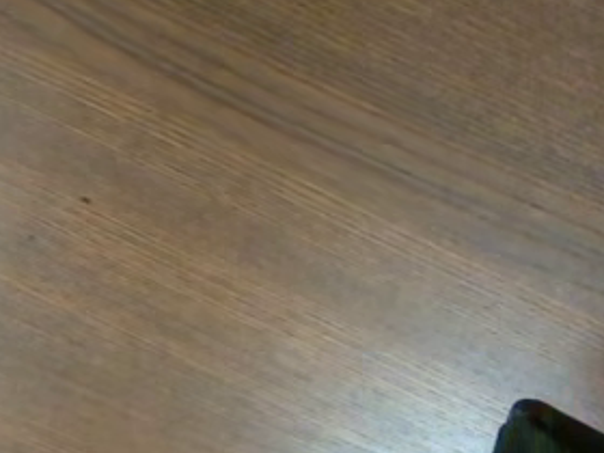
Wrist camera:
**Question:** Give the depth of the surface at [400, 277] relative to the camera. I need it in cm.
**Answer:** 28.6

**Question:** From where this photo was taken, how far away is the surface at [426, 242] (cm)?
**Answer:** 28.0

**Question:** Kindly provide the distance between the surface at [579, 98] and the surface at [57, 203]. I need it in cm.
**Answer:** 19.3

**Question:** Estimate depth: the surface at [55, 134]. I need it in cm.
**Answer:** 25.5

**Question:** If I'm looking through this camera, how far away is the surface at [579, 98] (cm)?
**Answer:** 26.2

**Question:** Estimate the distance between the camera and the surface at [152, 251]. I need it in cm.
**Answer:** 27.6

